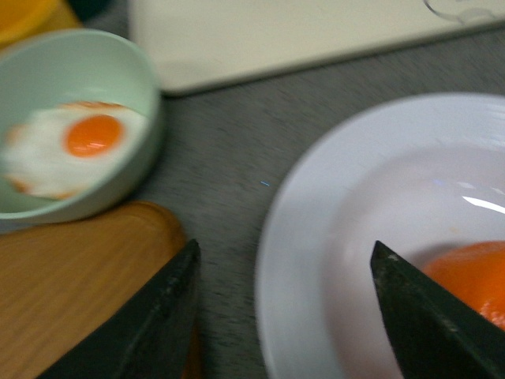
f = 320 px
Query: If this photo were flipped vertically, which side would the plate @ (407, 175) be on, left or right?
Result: Right.
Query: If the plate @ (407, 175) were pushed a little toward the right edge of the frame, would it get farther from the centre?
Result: Yes.
